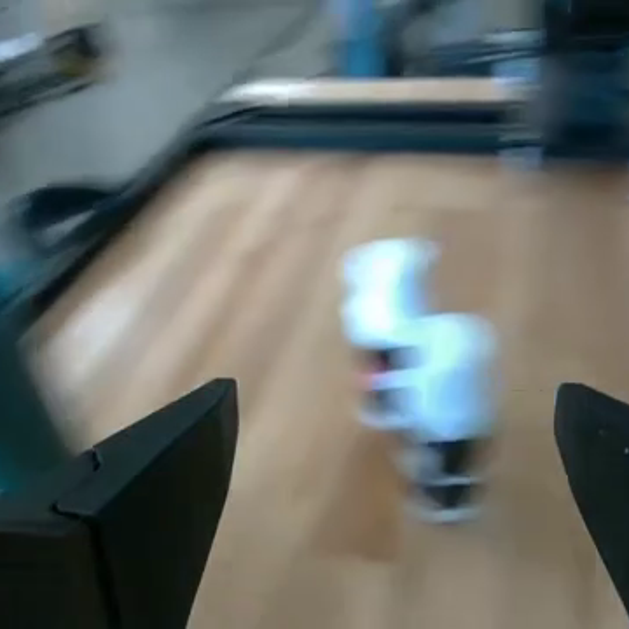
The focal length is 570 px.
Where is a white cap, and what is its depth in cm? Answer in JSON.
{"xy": [446, 399], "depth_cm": 20.1}
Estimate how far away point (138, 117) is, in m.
3.10
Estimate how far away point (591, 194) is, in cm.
43.8
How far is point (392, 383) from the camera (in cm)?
26.7
